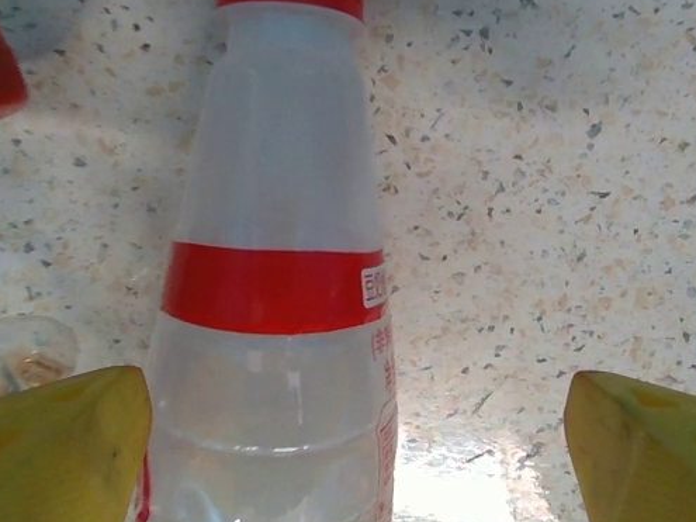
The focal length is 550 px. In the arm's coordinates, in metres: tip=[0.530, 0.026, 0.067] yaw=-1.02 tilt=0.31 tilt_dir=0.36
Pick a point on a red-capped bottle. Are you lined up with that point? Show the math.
Red-capped bottle: at (272, 283)
Spot straight below the gripper: (354, 381)
Gap right in the picture ≈ -0.015 m
Gap up in the picture ≈ 0.018 m
Picture right, in the arm's axes = (cos(yaw), sin(yaw)) = (cos(-1.02), sin(-1.02)) = (0.523, -0.852)
Picture up, in the arm's axes = (-sin(yaw), cos(yaw)) = (0.852, 0.523)
Move = gap right * picture right + gap up * picture up = -0.015 * (0.523, -0.852) + 0.018 * (0.852, 0.523) = (0.007, 0.022) m
New position = tip + move = (0.530, 0.026) + (0.007, 0.022) = (0.537, 0.048) m
Distance to move = sqrt(0.007^2 + 0.022^2) = 0.023 m
Lined up (within 0.02 m)? 0.023 >= 0.02, so no
